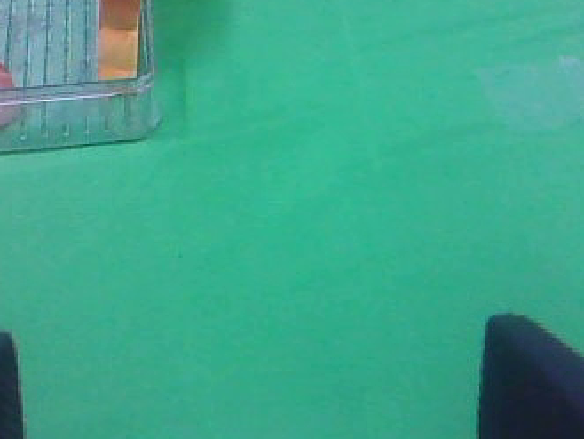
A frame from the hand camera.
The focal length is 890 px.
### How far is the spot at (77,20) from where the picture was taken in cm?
Roughly 50.2 cm.

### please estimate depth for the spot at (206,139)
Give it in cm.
Roughly 45.4 cm.

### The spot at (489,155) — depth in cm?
Roughly 45.4 cm.

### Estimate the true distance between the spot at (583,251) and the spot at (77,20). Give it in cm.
Roughly 29.9 cm.

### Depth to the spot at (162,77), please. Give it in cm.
Roughly 47.9 cm.

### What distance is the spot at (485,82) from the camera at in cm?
Roughly 48.3 cm.

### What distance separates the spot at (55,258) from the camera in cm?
Roughly 41.1 cm.

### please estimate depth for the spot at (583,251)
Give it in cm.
Roughly 42.4 cm.

